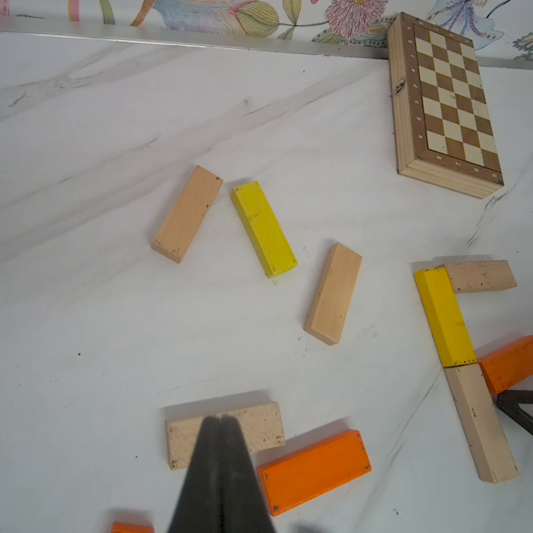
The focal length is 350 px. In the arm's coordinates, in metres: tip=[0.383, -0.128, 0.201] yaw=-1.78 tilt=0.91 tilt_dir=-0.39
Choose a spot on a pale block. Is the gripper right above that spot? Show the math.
Pale block: pixel (258, 425)
Spot straight below the gripper: (164, 419)
Offset right in the image ~ 0.071 m
Offset up in the image ~ -0.004 m
Image right, in the arm's axes = (cos(yaw), sin(yaw)) = (cos(-1.78), sin(-1.78)) = (-0.208, -0.978)
Image up, in the arm's axes = (-sin(yaw), cos(yaw)) = (0.978, -0.208)
Move = offset right * image right + offset up * image up = 0.071 * (-0.208, -0.978) + (-0.004) * (0.978, -0.208) = (-0.019, -0.069) m
Goal = tip + move = (0.383, -0.128) + (-0.019, -0.069) = (0.364, -0.197) m
Distance to move = sqrt((-0.019)**2 + (-0.069)**2) = 0.072 m
Lined up (within 0.02 m)? 0.072 >= 0.02, so no
